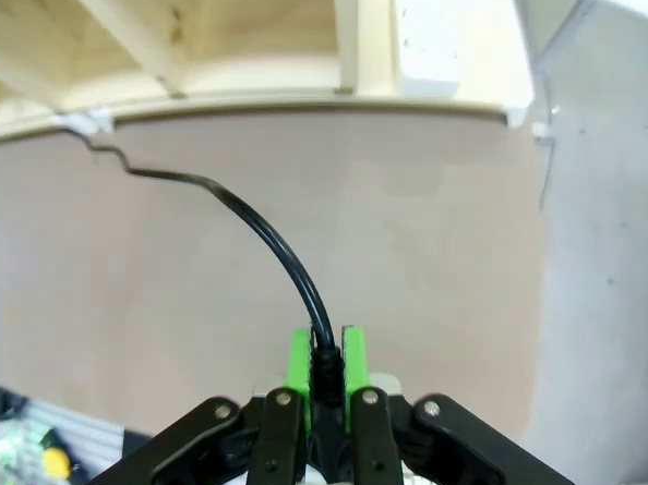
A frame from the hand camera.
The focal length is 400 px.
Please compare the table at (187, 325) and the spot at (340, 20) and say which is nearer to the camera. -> spot at (340, 20)
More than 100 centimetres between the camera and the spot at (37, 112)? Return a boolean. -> False
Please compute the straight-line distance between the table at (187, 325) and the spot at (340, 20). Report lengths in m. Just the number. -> 0.367
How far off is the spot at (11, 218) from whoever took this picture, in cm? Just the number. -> 48.7
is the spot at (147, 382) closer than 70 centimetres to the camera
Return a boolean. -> True
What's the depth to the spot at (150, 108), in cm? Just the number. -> 43.5
